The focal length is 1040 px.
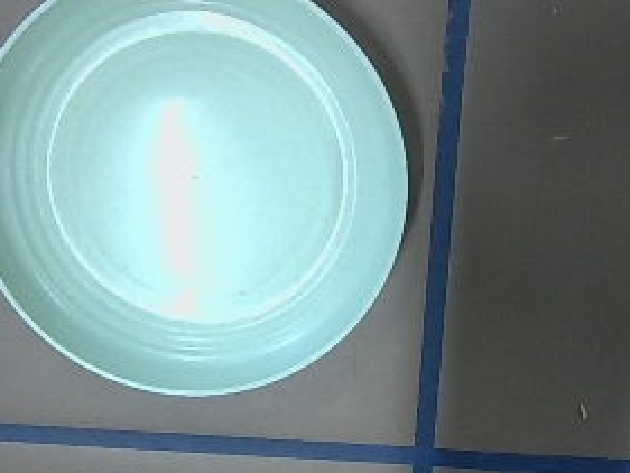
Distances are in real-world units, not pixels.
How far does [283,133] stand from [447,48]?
86mm

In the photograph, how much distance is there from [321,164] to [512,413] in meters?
0.153

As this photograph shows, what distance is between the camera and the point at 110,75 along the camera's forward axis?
1.601 feet

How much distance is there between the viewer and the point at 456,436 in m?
0.508

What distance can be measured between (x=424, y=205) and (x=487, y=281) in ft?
0.157

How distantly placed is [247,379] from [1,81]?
179 mm

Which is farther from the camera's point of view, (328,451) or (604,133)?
(328,451)

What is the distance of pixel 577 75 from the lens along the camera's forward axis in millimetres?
477

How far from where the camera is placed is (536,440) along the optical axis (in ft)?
1.657

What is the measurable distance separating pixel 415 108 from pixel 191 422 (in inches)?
7.47

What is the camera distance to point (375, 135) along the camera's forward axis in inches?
18.99

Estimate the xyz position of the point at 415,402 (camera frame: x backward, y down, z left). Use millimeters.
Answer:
(-507, 82, -50)

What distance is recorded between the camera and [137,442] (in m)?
0.521

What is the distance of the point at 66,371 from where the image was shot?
1.696ft

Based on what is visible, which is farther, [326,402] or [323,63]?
[326,402]

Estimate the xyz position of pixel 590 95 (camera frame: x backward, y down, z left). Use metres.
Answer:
(-0.477, -0.066, -0.128)

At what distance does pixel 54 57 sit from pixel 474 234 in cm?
21.2

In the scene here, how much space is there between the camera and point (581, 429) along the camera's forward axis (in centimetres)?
50.3

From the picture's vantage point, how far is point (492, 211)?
1.605 ft

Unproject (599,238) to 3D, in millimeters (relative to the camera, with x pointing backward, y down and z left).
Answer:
(-487, 1, -135)

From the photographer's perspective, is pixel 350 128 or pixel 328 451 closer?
pixel 350 128
